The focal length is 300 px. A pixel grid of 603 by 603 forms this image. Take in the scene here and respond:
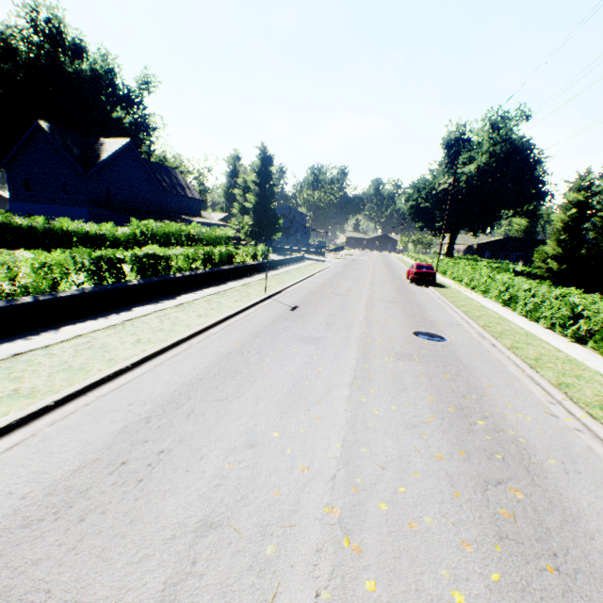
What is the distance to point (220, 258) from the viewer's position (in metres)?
17.4

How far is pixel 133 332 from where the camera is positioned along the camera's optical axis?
7812 millimetres

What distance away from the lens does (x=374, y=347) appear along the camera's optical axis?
28.8 feet

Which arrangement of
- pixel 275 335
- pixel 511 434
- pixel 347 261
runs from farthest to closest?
pixel 347 261
pixel 275 335
pixel 511 434

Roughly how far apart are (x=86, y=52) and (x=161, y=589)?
57.6m

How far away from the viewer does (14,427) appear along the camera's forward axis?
4.15 metres

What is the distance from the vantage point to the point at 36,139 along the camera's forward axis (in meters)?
29.8

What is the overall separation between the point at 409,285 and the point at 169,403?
71.1 feet

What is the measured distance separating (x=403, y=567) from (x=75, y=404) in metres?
5.05

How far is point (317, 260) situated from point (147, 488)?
118 ft

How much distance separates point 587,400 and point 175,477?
8.14m

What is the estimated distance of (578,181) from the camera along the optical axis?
3088 centimetres

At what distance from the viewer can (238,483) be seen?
11.8ft

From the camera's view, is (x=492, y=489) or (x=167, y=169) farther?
(x=167, y=169)

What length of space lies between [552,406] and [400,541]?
5319 mm

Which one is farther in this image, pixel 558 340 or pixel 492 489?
pixel 558 340

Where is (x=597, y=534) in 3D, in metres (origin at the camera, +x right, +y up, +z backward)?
(3.35, -2.63, -3.41)

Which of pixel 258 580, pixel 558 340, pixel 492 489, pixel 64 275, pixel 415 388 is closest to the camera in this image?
pixel 258 580

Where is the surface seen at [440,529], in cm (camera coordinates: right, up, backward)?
(151, -247, -327)

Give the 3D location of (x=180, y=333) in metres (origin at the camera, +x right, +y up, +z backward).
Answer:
(-3.24, -0.85, -8.08)

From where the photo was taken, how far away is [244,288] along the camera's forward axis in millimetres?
15008

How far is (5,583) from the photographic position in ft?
7.98
